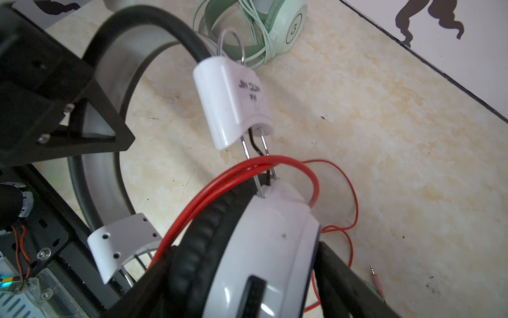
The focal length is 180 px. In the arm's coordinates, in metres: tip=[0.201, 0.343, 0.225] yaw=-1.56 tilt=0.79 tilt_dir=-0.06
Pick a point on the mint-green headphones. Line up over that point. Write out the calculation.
Mint-green headphones: pixel (277, 17)
Where the gripper would land: (244, 252)
Offset right in the image: about 0.070 m
Offset up in the image: about 0.325 m
Image right, in the arm's axes = (cos(yaw), sin(yaw)) = (cos(-1.56), sin(-1.56)) = (0.011, -1.000)
Image up, in the arm's axes = (-sin(yaw), cos(yaw)) = (1.000, 0.011)
Move = offset right * image right + offset up * image up = 0.070 * (0.011, -1.000) + 0.325 * (1.000, 0.011) = (0.326, -0.066) m
New position = tip + move = (0.201, 0.343) + (0.326, -0.066) = (0.527, 0.277) m
Length of the move = sqrt(0.326^2 + (-0.066)^2) = 0.333 m
Already lined up (within 0.02 m)? 0.333 >= 0.02, so no
